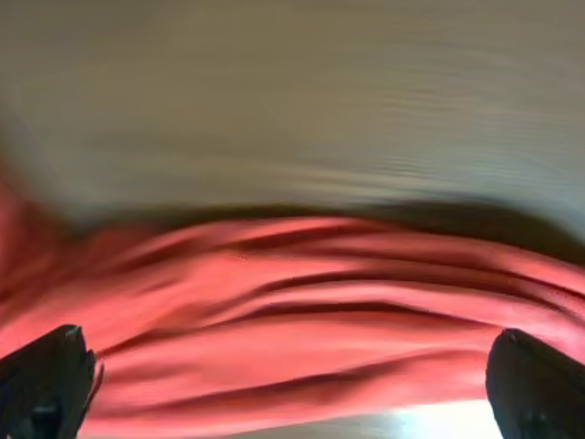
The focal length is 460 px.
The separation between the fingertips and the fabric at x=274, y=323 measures 14.0 centimetres.
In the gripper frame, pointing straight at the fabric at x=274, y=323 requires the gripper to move down.
